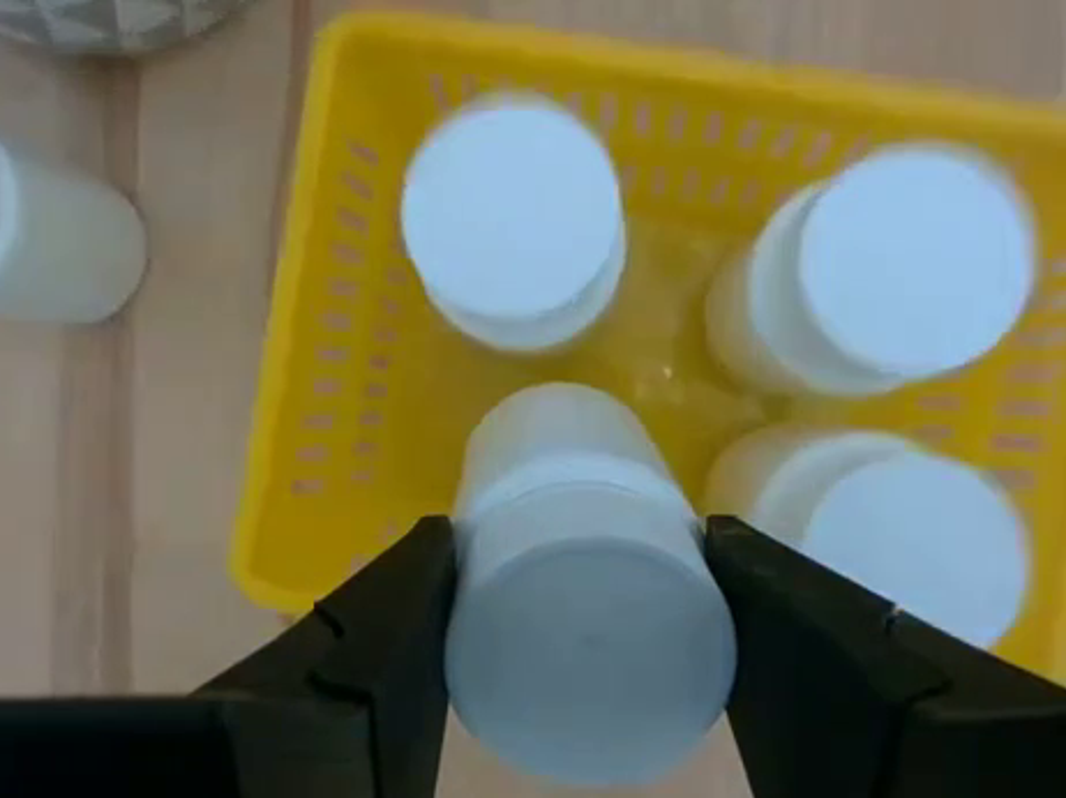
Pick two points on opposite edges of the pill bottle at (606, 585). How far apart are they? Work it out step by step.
True size: about 3.0 cm
Edge pixels: (459, 577), (721, 592)
Size in pixels = sqrt((721 - 459)^2 + (592 - 577)^2) = 262 px
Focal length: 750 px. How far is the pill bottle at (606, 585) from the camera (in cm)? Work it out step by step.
Distance = focal length * true size / size in pixels = 750 * 3.0 / 262 = 8.6 cm
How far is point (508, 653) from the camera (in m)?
0.084
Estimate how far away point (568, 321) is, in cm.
12.8
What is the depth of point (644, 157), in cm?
15.8
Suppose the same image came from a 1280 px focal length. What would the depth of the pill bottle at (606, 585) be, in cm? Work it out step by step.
Distance = focal length * true size / size in pixels = 1280 * 3.0 / 262 = 14.7 cm
